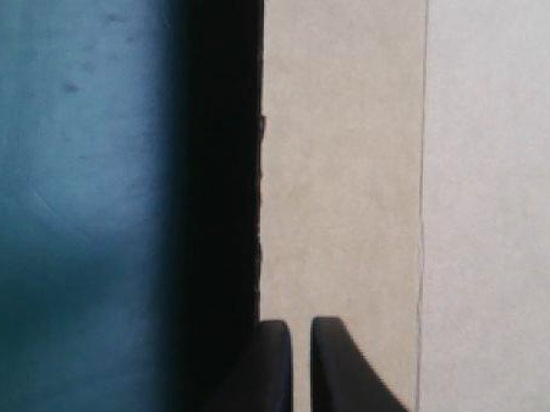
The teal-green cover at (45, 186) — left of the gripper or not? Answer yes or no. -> yes
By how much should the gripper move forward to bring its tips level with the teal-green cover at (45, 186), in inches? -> about 2.4 in
